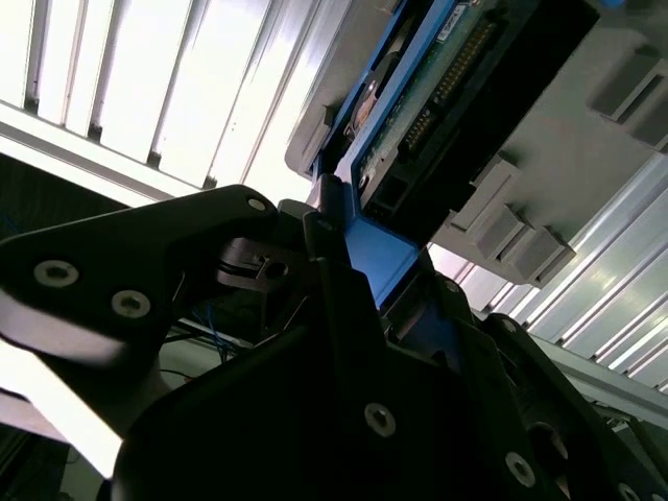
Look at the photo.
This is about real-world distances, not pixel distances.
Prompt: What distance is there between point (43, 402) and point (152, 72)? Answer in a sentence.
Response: Point (43, 402) and point (152, 72) sit about 23.4 cm from each other.

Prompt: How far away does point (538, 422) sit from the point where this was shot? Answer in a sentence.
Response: Measured from the camera, point (538, 422) is 9.8 cm away.

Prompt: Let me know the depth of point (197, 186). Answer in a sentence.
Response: The picture puts point (197, 186) at a depth of 28.8 cm.

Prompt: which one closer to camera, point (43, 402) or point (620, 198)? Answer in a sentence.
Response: When point (43, 402) and point (620, 198) are compared by distance to the camera, the closer is point (43, 402).

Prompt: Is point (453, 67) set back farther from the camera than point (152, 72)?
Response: no

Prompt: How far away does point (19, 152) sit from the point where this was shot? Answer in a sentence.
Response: From the lens, point (19, 152) is about 27.5 cm away.

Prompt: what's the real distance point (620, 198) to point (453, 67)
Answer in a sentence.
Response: distance from point (620, 198) to point (453, 67) is roughly 24.5 cm

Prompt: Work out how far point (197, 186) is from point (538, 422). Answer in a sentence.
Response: A straight line from point (197, 186) to point (538, 422) would be 25.3 cm long.

